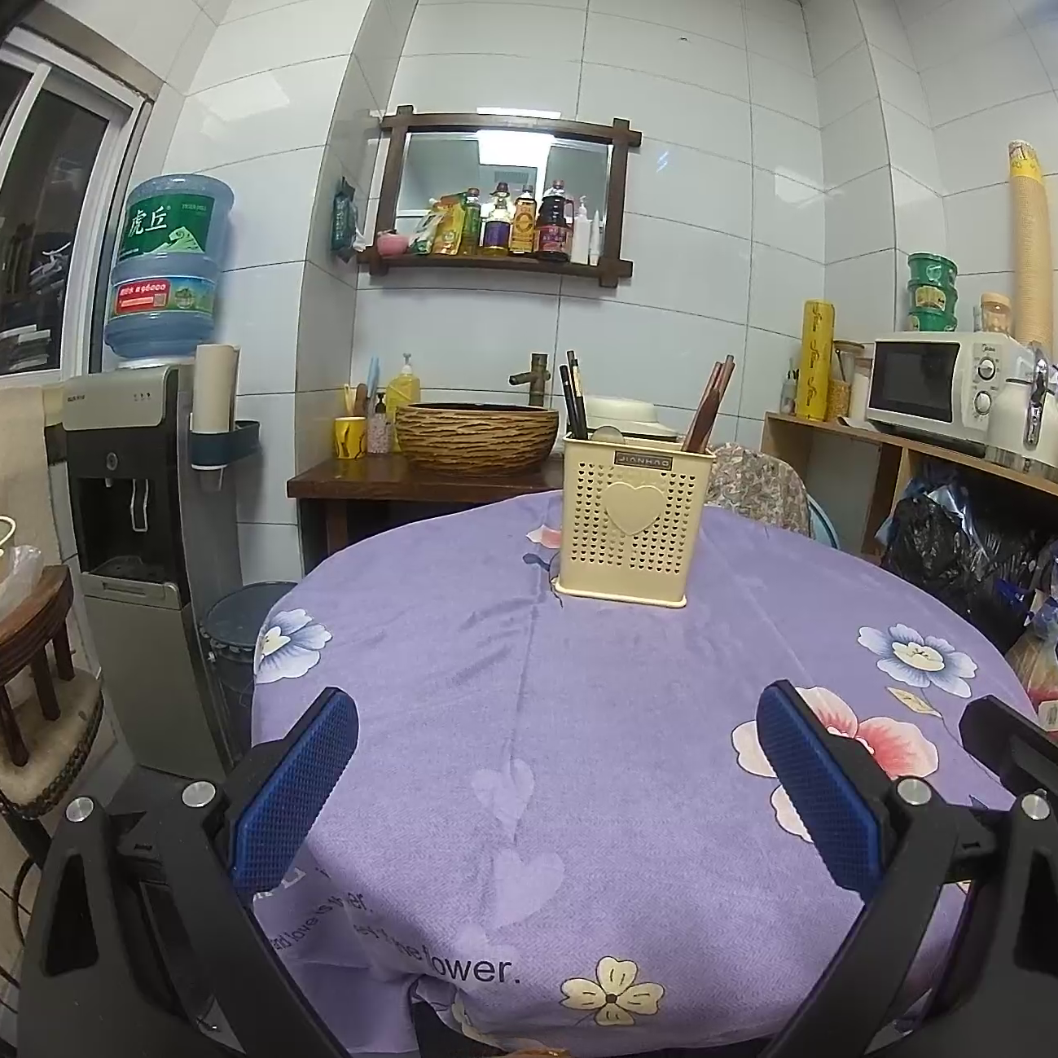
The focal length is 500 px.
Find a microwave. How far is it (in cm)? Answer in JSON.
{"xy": [937, 383], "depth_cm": 83.3}
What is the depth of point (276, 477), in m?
0.979
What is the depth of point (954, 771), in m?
0.239
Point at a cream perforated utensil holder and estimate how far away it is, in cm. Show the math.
Position in the image: (634, 501)
Opposite edges: (563, 513), (698, 528)
Size in pixels = √((698 - 563)² + (528 - 513)²) = 136 px
Physical size ≈ 12.9 cm
Distance from the camera = focal length × physical size / size in pixels = 500 × 12.9 / 136 = 47.4 cm
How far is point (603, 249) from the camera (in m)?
1.238
